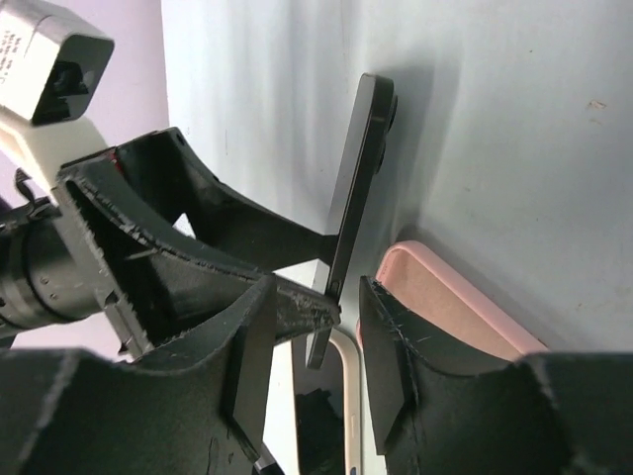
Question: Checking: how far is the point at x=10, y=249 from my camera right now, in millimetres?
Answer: 180 millimeters

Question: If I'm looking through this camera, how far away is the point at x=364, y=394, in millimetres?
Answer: 246 millimeters

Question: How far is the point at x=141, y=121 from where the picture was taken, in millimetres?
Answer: 598 millimeters

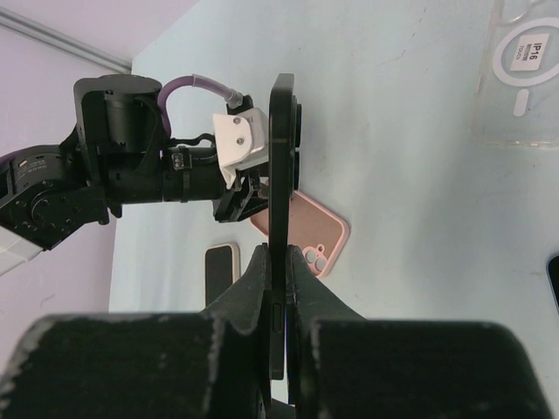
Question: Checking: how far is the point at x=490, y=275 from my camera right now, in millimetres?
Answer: 281 millimeters

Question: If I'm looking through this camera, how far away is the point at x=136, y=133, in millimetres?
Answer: 292 millimeters

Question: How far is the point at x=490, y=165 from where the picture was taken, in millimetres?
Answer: 291 millimeters

